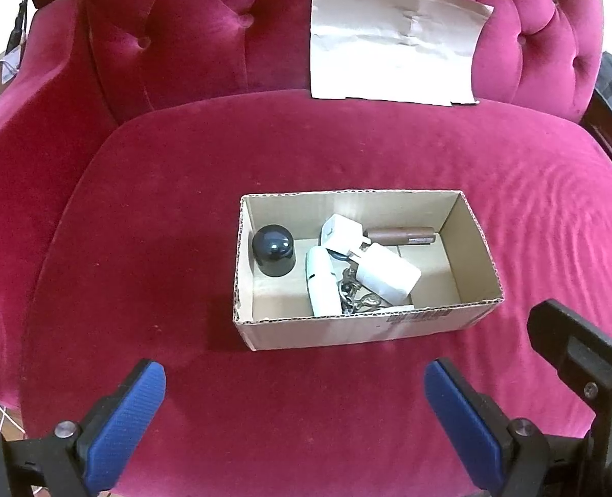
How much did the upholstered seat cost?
Can't tell from the photo.

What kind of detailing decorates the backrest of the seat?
The backrest is tufted, with buttons set into deep dimples.

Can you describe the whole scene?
An open cardboard box holding several small items, some white, one black and domed, and one brown, sits on a red velvet seat. A sheet of pale paper rests against the backrest, and dark gripper fingers with blue pads reach in from the bottom of the view.

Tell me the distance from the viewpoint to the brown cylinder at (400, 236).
0.314 metres

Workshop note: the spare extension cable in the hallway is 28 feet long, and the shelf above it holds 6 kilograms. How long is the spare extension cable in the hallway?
The spare extension cable is 28 feet long.

